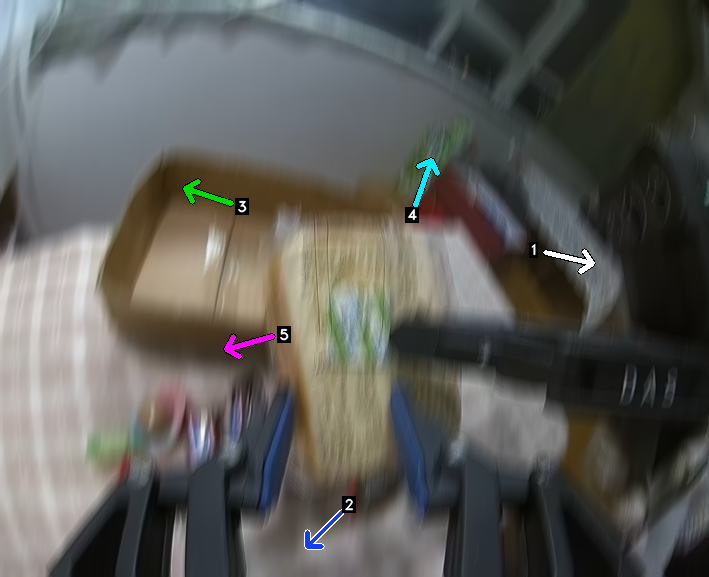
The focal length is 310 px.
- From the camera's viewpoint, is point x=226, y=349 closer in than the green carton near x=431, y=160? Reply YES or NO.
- YES
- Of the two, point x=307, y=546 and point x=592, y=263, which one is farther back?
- Point x=592, y=263 is farther.
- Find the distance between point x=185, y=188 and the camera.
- About 27.8 cm from the camera.
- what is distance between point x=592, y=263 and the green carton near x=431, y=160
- Just about 72.2 cm.
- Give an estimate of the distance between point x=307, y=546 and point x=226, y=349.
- I'd say 16.9 cm.
